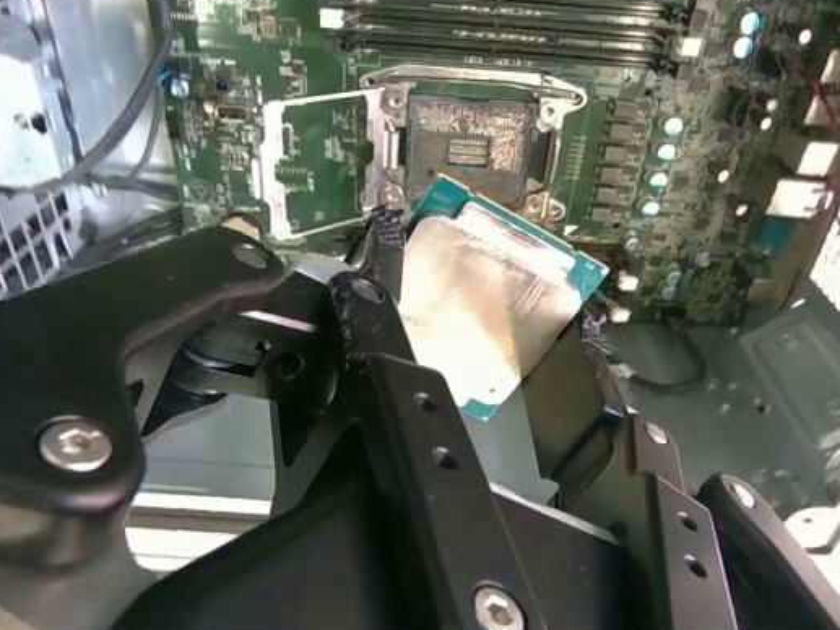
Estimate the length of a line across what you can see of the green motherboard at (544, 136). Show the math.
True size ≈ 28.8 cm
Opposite edges: (171, 136), (808, 136)
Apparent size = 808 − 171 = 637 px
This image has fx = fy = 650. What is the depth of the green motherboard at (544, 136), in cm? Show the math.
Distance from the camera = focal length × true size ÷ apparent size = 650 × 28.8 ÷ 637 = 29.4 cm
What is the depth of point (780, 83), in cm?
28.3
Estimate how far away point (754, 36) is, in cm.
27.5
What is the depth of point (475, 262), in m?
0.139
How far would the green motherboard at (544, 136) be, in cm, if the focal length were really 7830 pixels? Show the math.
Distance from the camera = focal length × true size ÷ apparent size = 7830 × 28.8 ÷ 637 = 354.0 cm
